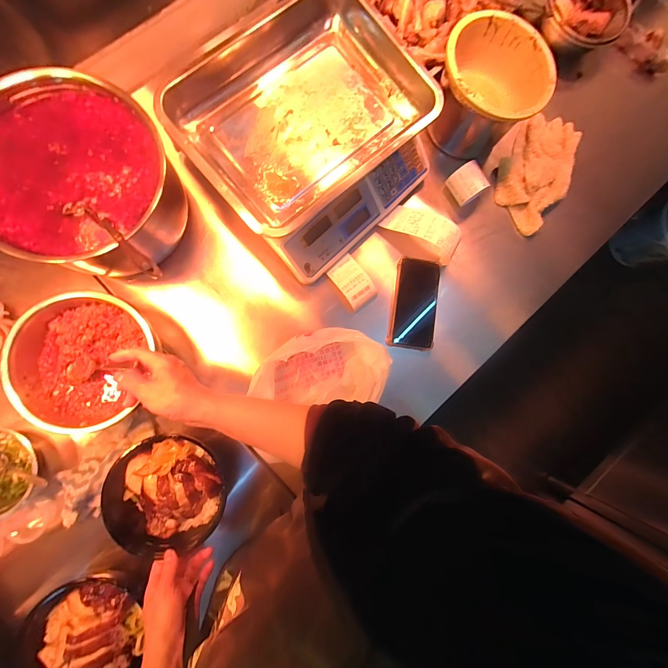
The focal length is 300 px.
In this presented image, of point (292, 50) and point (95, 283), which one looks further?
point (95, 283)

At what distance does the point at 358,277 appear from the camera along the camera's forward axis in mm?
532

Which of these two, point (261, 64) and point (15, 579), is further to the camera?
point (15, 579)

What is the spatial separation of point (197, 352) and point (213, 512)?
0.259 meters

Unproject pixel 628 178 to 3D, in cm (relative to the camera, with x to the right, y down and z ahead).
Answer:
(62.7, -33.1, 63.3)

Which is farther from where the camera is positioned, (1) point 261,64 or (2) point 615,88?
(2) point 615,88

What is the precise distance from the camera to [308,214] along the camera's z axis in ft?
1.492

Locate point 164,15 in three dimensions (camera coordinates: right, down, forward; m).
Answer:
(-0.291, -0.547, 0.509)

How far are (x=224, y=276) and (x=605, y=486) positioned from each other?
5.481 ft

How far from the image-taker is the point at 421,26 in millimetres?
577

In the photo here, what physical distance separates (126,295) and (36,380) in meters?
0.176

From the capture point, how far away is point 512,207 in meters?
0.604

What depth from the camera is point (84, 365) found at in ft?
1.485

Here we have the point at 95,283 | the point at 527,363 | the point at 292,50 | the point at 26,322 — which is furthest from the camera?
the point at 527,363

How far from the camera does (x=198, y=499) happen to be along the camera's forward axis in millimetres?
445

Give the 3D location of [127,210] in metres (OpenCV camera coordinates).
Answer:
(-0.280, -0.167, 0.402)

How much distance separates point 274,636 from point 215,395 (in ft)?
0.698

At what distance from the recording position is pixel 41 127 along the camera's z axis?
0.404m

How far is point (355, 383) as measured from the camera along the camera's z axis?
533mm

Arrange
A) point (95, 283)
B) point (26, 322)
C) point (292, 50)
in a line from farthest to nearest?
point (95, 283), point (292, 50), point (26, 322)

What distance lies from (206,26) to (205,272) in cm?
47.0

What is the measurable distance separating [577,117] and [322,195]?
0.652 metres

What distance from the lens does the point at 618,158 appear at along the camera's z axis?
0.654 meters
